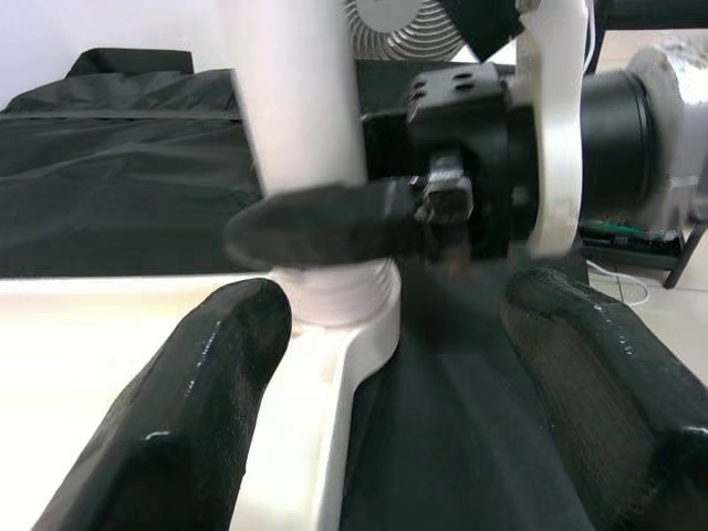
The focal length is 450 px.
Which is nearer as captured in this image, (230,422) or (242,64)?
(230,422)

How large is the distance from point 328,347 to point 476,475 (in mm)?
83

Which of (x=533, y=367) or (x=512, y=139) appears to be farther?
(x=512, y=139)

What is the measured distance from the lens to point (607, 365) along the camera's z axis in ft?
0.211

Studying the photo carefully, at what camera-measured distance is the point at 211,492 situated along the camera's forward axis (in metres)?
0.063

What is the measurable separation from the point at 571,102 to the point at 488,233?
1.64 inches

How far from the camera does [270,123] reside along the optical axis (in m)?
0.147

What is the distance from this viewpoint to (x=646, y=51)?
0.131m

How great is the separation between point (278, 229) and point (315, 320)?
7.7 cm

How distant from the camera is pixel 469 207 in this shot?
12.4 cm

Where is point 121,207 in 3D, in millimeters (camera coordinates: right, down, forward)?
(-189, -45, 356)

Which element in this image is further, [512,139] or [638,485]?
[512,139]

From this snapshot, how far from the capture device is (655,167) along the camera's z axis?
13.0cm

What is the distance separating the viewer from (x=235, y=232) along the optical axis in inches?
6.16

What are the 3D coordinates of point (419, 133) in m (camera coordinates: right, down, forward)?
(0.018, -0.039, 0.134)

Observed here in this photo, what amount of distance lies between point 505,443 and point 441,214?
125 mm

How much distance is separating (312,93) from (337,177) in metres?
0.028

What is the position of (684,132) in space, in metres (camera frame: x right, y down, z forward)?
(0.086, -0.035, 0.119)

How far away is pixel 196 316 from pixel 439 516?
148 mm

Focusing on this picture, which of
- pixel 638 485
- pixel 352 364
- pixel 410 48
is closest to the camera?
pixel 638 485

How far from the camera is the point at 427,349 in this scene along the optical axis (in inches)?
9.58

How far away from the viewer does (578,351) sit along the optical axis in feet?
0.231

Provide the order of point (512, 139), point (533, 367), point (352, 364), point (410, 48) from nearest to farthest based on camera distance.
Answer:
1. point (533, 367)
2. point (512, 139)
3. point (352, 364)
4. point (410, 48)
